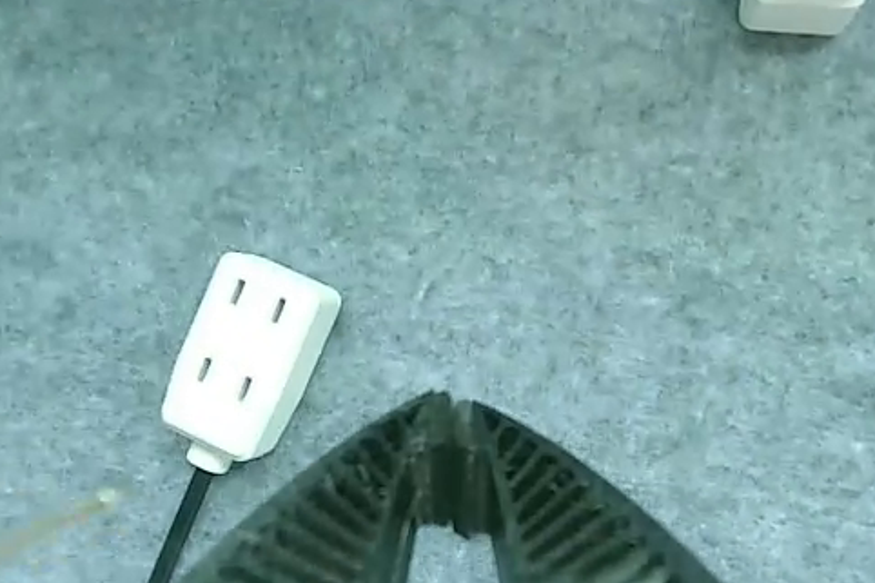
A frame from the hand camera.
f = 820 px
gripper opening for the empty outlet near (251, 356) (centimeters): 3.3
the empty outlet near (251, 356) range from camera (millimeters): 208
